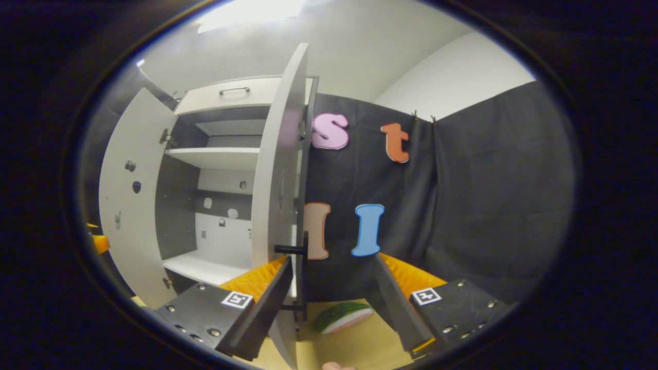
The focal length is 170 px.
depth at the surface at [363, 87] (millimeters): 1908
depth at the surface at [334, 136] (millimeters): 754
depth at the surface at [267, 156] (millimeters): 131
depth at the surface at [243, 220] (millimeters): 608
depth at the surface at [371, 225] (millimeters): 736
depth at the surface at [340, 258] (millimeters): 688
